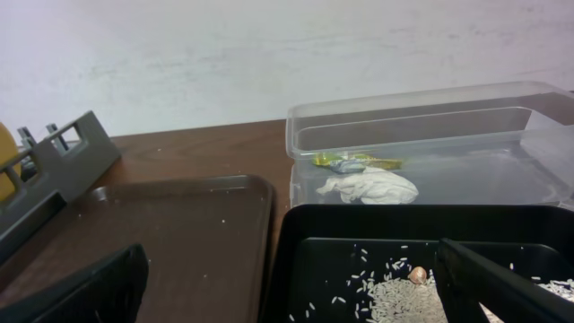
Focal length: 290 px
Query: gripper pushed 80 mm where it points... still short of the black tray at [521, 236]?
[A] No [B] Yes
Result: B
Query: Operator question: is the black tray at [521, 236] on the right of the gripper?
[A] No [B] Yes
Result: B
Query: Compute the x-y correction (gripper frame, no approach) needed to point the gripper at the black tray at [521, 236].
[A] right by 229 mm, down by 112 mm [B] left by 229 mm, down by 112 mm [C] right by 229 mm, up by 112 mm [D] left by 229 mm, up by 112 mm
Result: A
